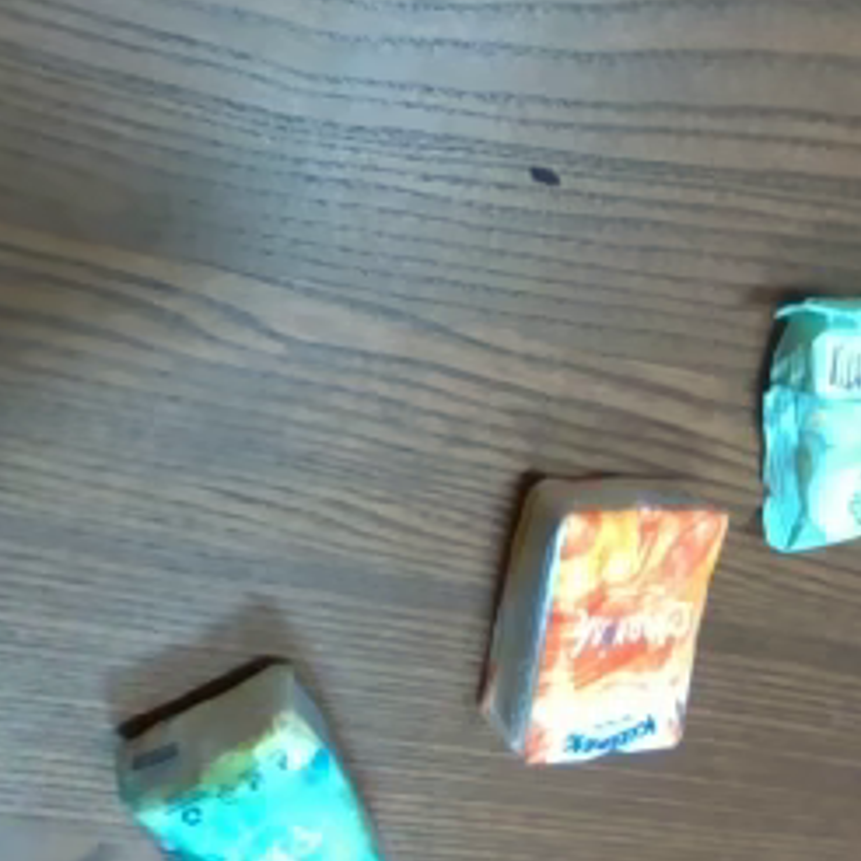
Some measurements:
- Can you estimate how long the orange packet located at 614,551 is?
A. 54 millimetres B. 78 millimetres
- B
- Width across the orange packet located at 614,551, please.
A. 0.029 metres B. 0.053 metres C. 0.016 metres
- B
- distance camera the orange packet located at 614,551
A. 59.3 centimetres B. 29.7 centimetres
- B
